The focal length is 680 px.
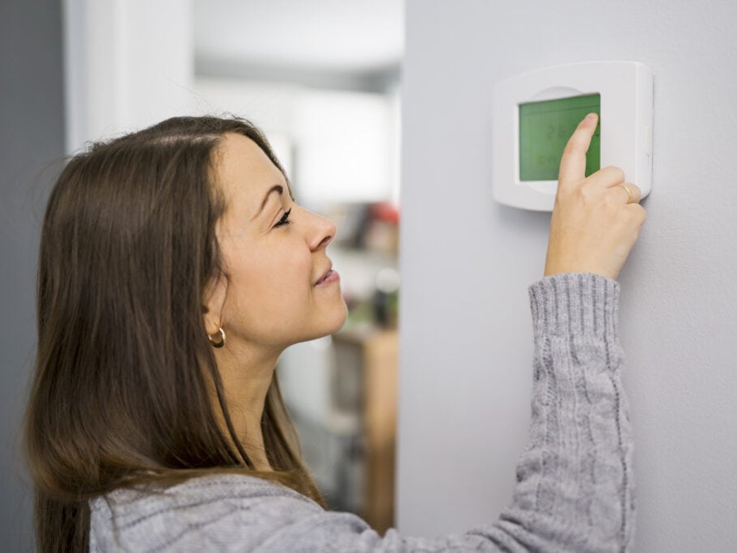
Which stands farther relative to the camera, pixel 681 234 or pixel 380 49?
pixel 380 49

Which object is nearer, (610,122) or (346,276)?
(610,122)

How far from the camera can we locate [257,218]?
2.50ft

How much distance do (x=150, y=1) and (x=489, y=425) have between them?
133 cm

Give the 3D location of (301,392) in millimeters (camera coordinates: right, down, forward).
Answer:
(-339, 584, 3411)

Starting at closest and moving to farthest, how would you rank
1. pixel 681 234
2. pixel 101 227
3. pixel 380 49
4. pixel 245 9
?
pixel 681 234 → pixel 101 227 → pixel 245 9 → pixel 380 49

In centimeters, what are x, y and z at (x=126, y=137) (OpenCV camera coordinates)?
(-29, -17, 80)

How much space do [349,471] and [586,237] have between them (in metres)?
2.76

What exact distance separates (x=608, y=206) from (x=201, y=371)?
1.46ft

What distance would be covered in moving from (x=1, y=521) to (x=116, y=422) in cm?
110

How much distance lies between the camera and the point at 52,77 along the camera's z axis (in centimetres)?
166

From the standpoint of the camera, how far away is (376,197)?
17.1 ft

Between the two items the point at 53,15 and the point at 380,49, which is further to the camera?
the point at 380,49

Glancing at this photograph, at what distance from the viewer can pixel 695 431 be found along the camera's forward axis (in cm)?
59

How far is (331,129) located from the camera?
488cm

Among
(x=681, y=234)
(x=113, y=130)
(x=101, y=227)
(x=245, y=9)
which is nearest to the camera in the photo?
(x=681, y=234)

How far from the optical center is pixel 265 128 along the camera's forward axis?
392cm

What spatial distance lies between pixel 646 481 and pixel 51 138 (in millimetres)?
1563

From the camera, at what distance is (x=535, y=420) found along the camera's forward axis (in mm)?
610

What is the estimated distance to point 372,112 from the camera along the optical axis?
17.0 feet

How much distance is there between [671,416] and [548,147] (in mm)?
274

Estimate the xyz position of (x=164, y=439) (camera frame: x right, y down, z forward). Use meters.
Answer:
(-0.21, 0.17, 0.71)

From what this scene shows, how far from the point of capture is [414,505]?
36.3 inches
